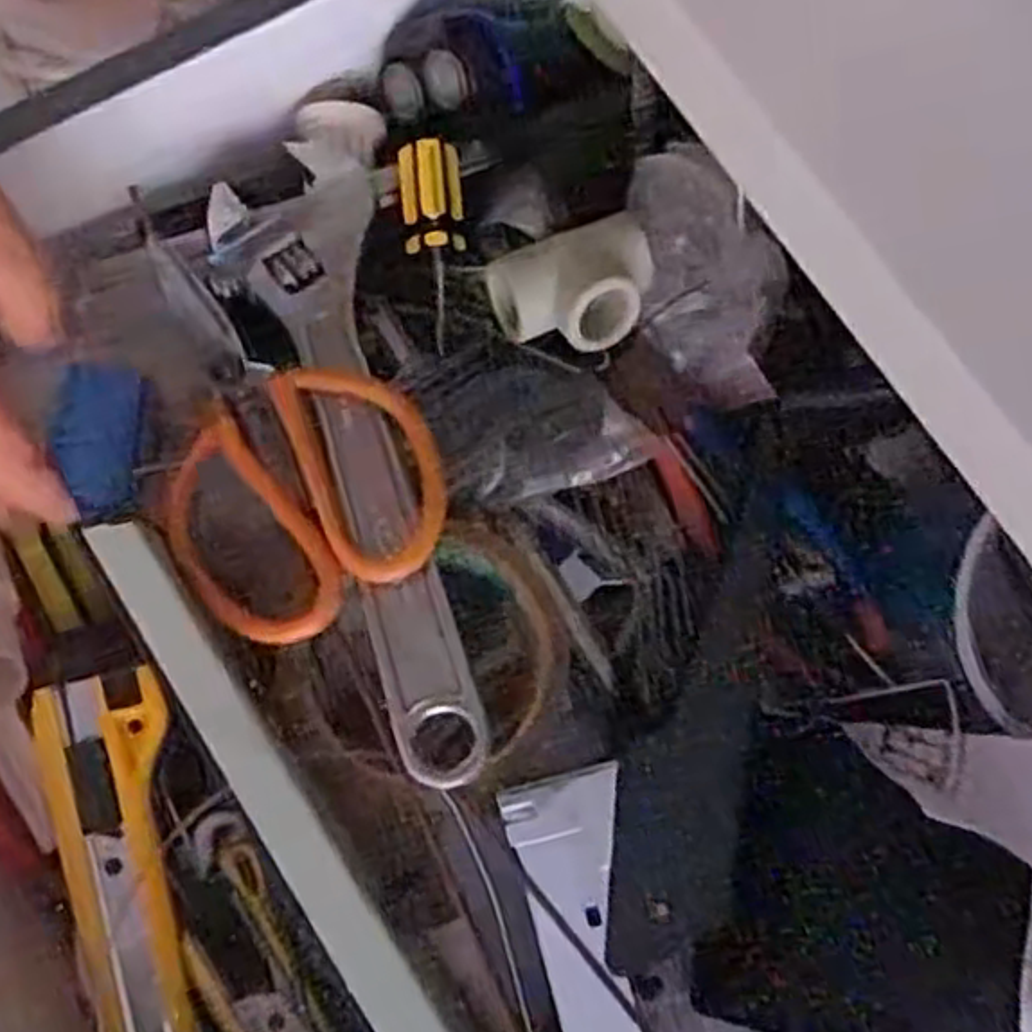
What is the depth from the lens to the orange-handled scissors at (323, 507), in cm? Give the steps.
Opposite edges: (182, 573), (425, 421)
Actual size parallel to the image plane ≈ 9.7 cm
Apparent size = √((425 − 182)² + (573 − 421)²) = 287 px
Focal length ≈ 1100 px
Depth = focal length × actual size ÷ apparent size = 1100 × 9.7 ÷ 287 = 37.2 cm
